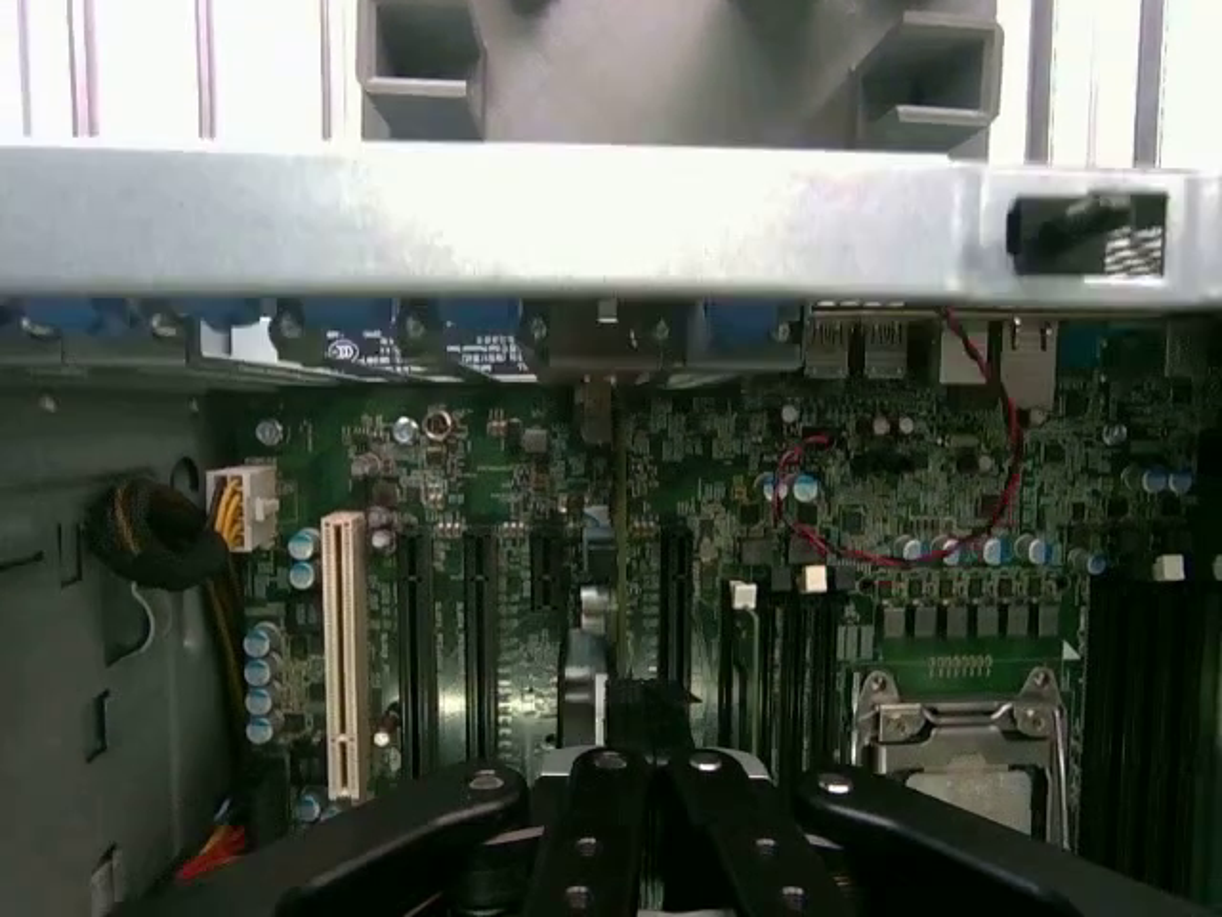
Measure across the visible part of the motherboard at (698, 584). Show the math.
Physical size ~ 27.4 cm
Endpoints: (245, 584), (1095, 584)
Size in the image = 1095 - 245 = 850 px
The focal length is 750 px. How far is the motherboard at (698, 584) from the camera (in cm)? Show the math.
Depth = focal length * physical size / size in the image = 750 * 27.4 / 850 = 24.2 cm
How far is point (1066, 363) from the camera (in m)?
0.237
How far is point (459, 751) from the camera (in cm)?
23.7
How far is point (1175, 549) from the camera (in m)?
0.244
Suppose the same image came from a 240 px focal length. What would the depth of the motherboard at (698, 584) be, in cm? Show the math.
Depth = focal length * physical size / size in the image = 240 * 27.4 / 850 = 7.7 cm
